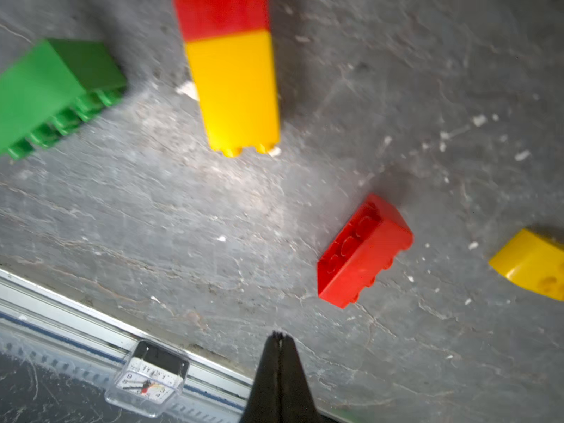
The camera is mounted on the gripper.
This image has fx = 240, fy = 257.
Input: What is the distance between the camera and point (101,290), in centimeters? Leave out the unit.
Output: 20.0
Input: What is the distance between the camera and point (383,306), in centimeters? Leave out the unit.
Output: 20.3
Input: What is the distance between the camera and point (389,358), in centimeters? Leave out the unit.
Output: 24.3
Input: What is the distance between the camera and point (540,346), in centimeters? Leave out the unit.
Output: 22.9
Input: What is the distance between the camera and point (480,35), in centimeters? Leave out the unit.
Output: 10.9
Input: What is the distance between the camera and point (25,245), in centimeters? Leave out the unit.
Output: 17.6
